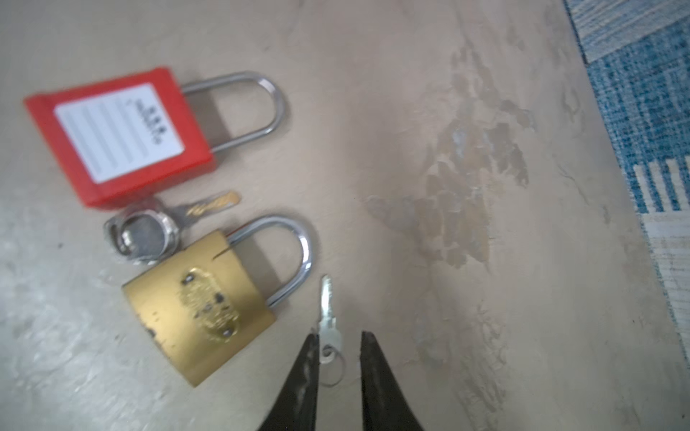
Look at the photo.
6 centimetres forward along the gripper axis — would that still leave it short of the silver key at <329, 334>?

No.

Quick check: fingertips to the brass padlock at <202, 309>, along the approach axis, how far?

1.0 centimetres ahead.

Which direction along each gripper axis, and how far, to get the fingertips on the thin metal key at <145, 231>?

Move the gripper 8.3 centimetres to the left, 3.4 centimetres up and 2.9 centimetres forward.

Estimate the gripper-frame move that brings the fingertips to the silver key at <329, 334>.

The TCP reaches the silver key at <329, 334> after a tool-frame translation of 0.5 centimetres to the left, 3.0 centimetres down and 3.1 centimetres forward.

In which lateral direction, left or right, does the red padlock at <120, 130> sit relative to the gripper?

The red padlock at <120, 130>? left.

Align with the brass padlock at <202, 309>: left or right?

Left!

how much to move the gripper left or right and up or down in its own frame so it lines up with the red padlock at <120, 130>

In the end effector's frame, pointing the fingers straight at the red padlock at <120, 130> calls for a shift of 7.9 centimetres to the left and 7.3 centimetres up.

